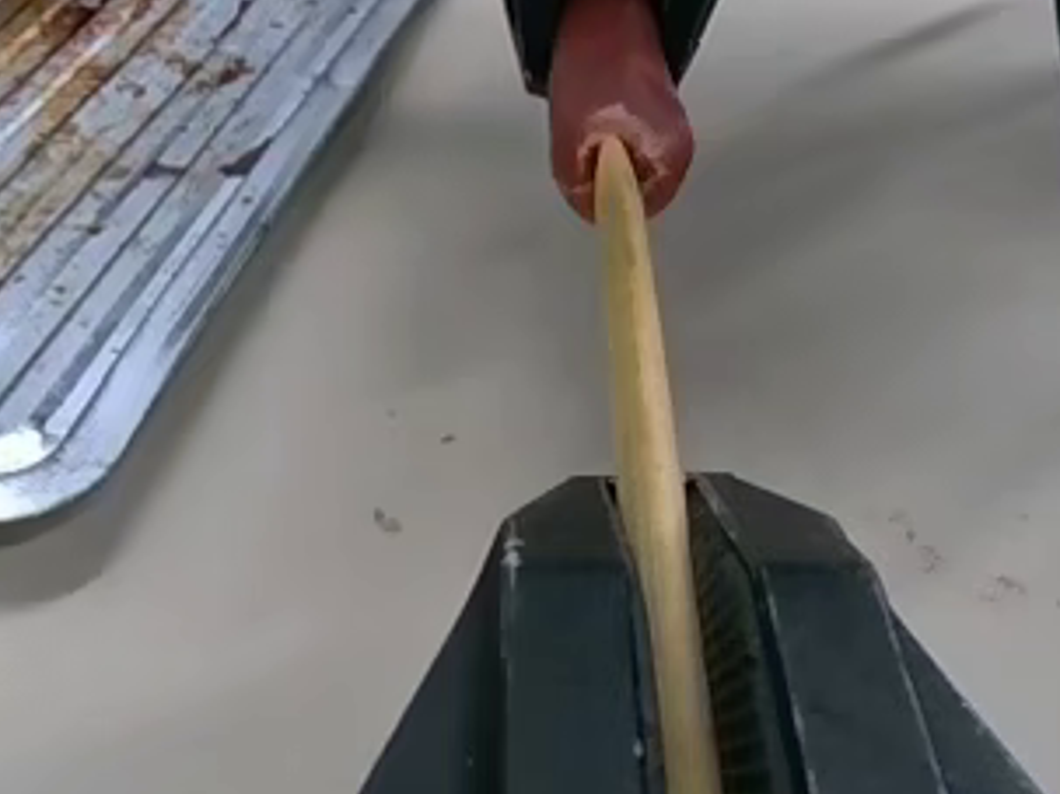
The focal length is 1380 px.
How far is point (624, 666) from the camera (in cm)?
7.2
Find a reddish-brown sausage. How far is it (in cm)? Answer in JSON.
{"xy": [610, 85], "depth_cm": 17.5}
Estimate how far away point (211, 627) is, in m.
0.164
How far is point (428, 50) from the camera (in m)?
0.281
